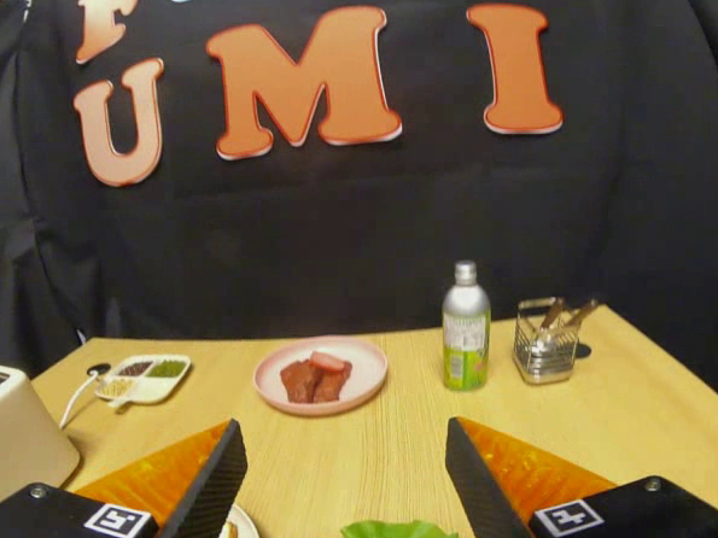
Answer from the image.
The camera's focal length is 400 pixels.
- Depth reading at the pink plate near 369,378? Report lengths in centimetres. Round it. Digits only.
= 56
- The point at 544,524 is how far from the camera? Report lengths in centimetres. Round it. Digits only.
= 6
- How far is it from the small divided dish near 146,376 over to the point at 544,524? Report lengths in centimetres. Round it. Digits only.
= 68
